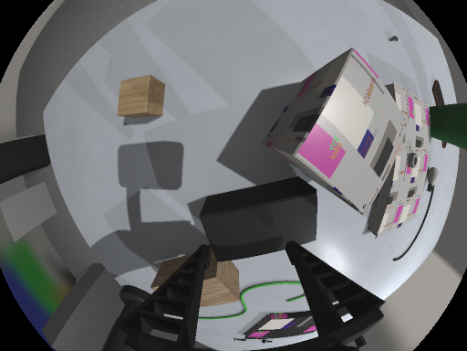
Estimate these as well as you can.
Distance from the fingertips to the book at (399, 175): 19 centimeters.
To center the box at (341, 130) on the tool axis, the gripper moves 3 centimeters right and 7 centimeters up.
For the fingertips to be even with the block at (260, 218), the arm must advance 1 centimeter.
